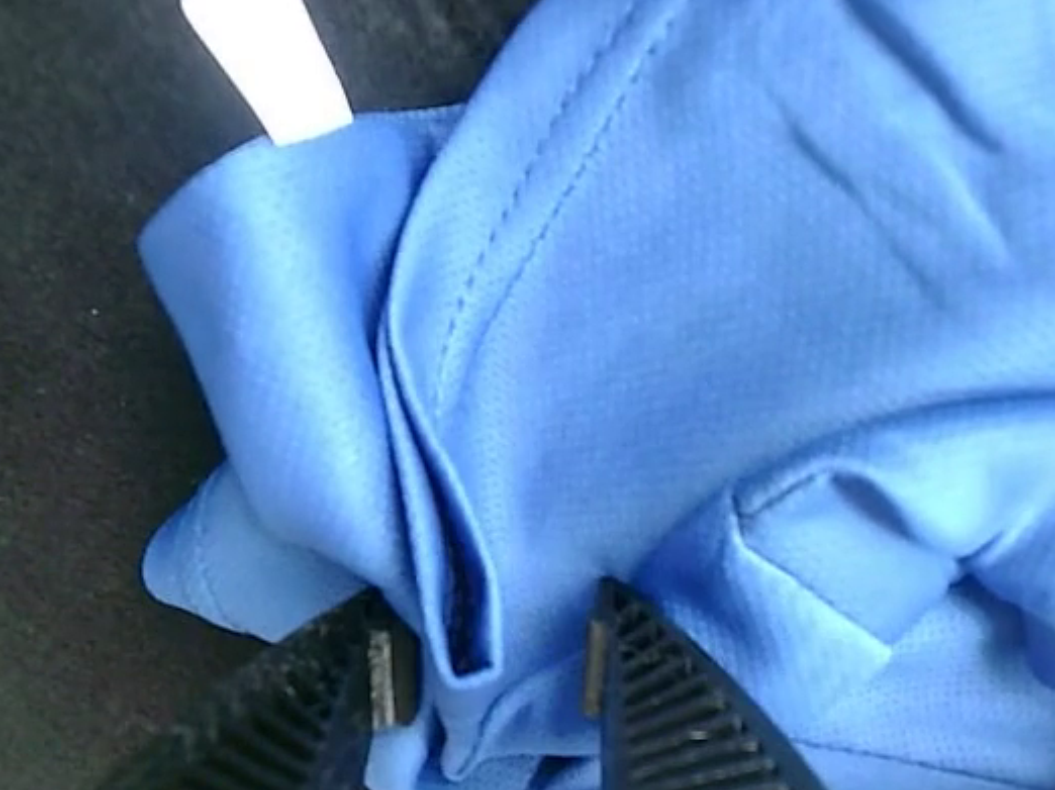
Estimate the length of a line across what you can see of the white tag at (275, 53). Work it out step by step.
Actual size ~ 1.5 cm
Edges: (228, 76), (318, 34)
Size in the image = sqrt((318 - 228)**2 + (76 - 34)**2) = 99 px
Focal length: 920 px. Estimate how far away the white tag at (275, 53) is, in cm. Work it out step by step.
Distance from the camera = focal length * actual size / size in the image = 920 * 1.5 / 99 = 13.9 cm
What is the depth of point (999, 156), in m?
0.113
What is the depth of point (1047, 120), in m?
0.111
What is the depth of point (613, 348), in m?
0.128
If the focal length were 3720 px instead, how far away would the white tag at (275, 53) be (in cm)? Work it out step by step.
Distance from the camera = focal length * actual size / size in the image = 3720 * 1.5 / 99 = 56.4 cm
